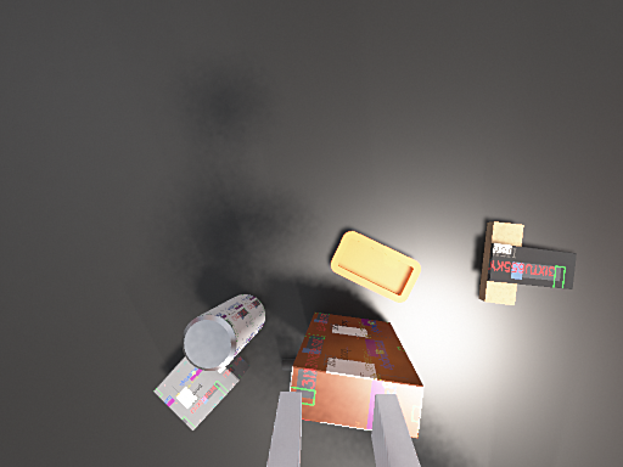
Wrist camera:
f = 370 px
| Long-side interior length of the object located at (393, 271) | 8.3 cm |
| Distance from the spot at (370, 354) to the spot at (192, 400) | 23.7 cm |
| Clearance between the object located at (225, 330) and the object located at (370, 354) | 6.1 cm |
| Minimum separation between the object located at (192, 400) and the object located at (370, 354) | 8.5 cm |
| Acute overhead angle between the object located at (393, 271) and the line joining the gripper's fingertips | 24° |
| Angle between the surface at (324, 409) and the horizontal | 0° |
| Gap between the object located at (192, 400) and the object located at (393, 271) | 16.4 cm |
